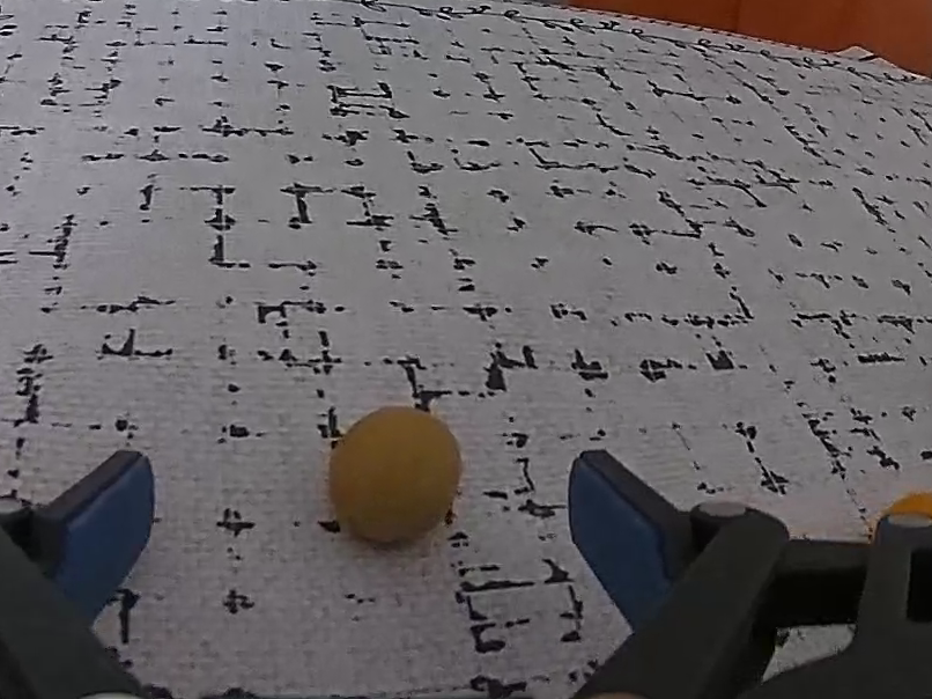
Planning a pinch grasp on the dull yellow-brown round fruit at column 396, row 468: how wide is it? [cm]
2.6 cm
